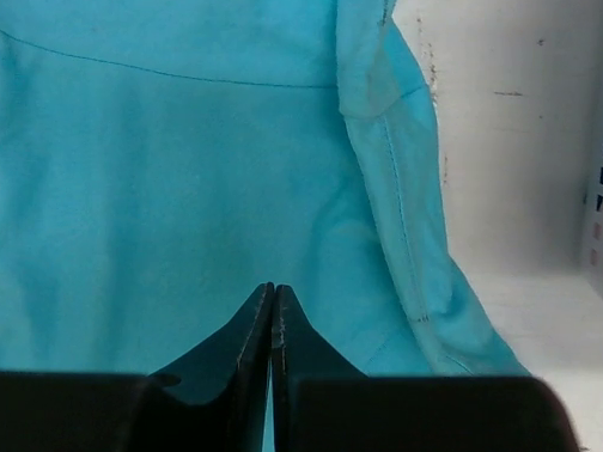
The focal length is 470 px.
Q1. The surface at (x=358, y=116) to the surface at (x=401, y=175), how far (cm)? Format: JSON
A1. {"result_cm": 2.7}

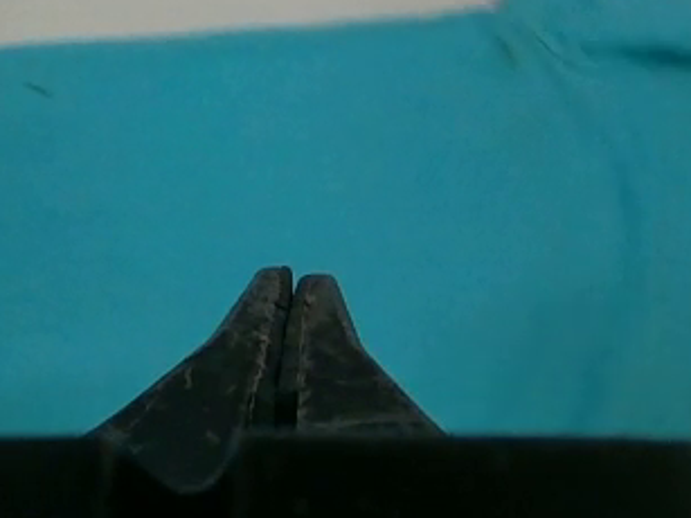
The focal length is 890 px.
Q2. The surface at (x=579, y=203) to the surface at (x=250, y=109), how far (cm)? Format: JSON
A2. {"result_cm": 16.0}

